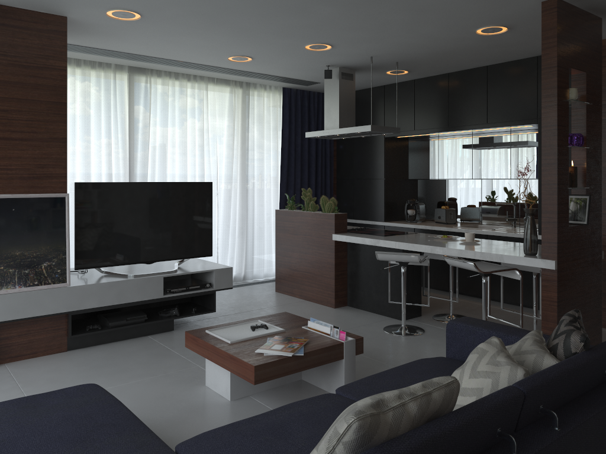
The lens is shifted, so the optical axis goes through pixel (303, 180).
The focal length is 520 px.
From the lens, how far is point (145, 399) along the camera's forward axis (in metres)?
3.10

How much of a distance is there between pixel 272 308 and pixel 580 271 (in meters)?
2.86

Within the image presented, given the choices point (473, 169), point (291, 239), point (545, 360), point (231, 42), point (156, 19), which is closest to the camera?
point (545, 360)

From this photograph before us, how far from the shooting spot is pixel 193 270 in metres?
4.64

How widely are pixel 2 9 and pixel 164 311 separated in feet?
8.97

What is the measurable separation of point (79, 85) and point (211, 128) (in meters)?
1.58

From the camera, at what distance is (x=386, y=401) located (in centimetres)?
147

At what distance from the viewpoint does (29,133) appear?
3817 mm

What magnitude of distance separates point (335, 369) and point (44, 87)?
9.48 ft

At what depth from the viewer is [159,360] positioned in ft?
12.4

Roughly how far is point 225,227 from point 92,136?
1.91m

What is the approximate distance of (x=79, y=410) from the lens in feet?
7.36

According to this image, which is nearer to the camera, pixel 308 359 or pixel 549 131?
pixel 308 359

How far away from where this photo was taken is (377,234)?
518 cm

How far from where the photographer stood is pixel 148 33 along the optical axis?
445 cm

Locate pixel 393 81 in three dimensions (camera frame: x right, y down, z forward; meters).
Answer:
(1.14, -1.25, 6.57)

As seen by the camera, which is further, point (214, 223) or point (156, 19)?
point (214, 223)

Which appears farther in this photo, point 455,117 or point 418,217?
point 418,217

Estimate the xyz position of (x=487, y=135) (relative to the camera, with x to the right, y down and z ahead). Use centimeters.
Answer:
(219, -54, 618)

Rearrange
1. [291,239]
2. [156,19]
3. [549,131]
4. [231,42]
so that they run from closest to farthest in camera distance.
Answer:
[549,131]
[156,19]
[231,42]
[291,239]

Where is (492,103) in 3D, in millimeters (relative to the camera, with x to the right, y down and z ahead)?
(2035, -830, 5608)

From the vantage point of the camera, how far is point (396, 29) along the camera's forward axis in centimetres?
432

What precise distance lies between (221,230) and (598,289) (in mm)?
4147
